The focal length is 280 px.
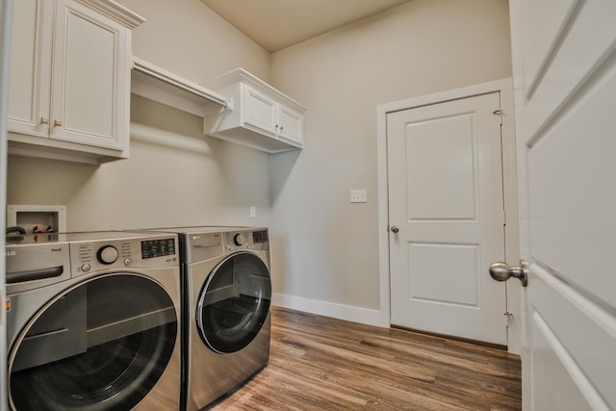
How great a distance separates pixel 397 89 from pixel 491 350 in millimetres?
2238

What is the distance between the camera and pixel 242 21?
8.77 ft

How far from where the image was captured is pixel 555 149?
19.4 inches

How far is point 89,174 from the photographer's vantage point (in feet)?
5.44

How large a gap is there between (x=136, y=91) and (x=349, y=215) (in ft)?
6.48

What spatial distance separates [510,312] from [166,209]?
2662 mm

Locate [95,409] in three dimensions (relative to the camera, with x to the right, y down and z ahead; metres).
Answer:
(-0.80, 0.77, 1.04)

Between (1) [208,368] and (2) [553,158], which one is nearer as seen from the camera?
(2) [553,158]

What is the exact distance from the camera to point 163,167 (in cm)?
207

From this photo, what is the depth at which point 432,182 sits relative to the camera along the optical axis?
2.34 meters

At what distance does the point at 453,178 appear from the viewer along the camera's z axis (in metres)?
2.26

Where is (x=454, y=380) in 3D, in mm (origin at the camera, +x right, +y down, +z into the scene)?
(893, 1066, 1685)

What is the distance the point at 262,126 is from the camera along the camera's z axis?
7.88 feet

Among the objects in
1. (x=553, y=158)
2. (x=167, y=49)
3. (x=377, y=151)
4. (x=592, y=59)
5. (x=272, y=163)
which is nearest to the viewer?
(x=592, y=59)

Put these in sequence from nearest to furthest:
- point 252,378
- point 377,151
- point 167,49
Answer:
point 252,378
point 167,49
point 377,151

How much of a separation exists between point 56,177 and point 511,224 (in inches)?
116

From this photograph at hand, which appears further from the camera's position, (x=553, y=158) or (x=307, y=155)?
(x=307, y=155)

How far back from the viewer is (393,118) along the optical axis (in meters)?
2.51

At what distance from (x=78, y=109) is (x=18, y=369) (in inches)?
42.9

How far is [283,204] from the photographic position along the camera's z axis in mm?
3066

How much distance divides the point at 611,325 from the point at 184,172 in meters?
2.36

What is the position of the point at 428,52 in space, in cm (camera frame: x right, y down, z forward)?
(104, -132, 238)

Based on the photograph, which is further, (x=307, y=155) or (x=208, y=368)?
(x=307, y=155)
